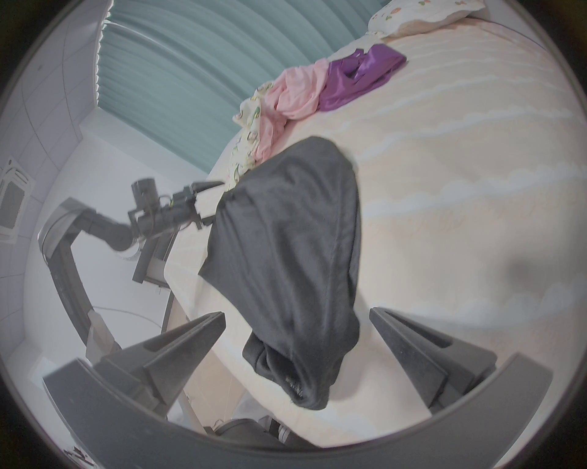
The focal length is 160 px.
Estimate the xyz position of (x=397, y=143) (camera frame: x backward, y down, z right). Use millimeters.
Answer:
(-125, -90, 102)

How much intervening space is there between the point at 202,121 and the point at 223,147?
0.47 meters

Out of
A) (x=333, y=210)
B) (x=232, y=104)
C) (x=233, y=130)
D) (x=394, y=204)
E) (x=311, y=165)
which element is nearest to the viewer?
(x=394, y=204)

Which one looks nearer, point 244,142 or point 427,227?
point 427,227

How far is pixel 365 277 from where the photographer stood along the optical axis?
0.341 feet

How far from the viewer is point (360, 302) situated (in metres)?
0.10

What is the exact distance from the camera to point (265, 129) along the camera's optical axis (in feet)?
0.96

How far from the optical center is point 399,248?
0.313 ft

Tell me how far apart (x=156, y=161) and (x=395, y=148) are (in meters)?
3.13

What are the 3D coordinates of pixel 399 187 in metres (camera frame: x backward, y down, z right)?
(-0.111, -0.038, 0.085)

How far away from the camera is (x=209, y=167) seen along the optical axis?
7.906ft

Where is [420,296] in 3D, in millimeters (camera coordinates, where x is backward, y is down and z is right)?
(-74, 36, 75)

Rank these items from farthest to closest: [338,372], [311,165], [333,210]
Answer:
[311,165]
[333,210]
[338,372]

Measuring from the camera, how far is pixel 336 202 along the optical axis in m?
0.13

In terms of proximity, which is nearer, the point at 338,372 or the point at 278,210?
the point at 338,372

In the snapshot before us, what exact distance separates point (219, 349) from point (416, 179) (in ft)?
1.01

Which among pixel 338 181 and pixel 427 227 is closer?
pixel 427 227

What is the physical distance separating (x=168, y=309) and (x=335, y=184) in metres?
3.18

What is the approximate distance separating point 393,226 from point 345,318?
7.3 centimetres

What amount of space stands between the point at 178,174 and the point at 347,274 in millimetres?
3030

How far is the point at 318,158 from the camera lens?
16.0 centimetres

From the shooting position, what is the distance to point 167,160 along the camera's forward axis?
6.693 feet

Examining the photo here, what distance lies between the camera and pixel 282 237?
14.9 centimetres
